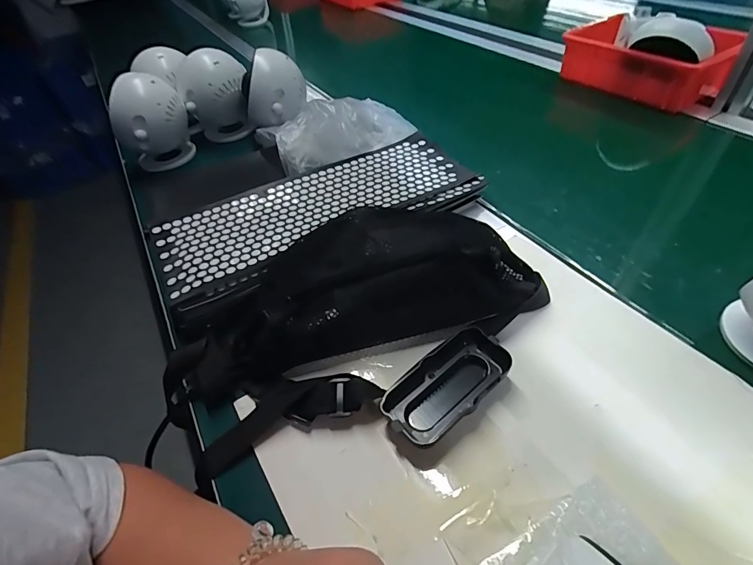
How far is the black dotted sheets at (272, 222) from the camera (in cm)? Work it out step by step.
Endpoints: (165, 298), (484, 177)
Real span: about 40.2 cm
Span in pixels = sqrt((484 - 165)^2 + (298 - 177)^2) = 341 px
Focal length: about 390 px
Distance from the camera = focal length * real span / span in pixels = 390 * 40.2 / 341 = 46.0 cm
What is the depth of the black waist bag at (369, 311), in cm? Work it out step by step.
Endpoints: (145, 465), (519, 257)
Real span: about 39.1 cm
Span in pixels = sqrt((519 - 145)^2 + (465 - 257)^2) = 428 px
Distance from the camera = focal length * real span / span in pixels = 390 * 39.1 / 428 = 35.6 cm
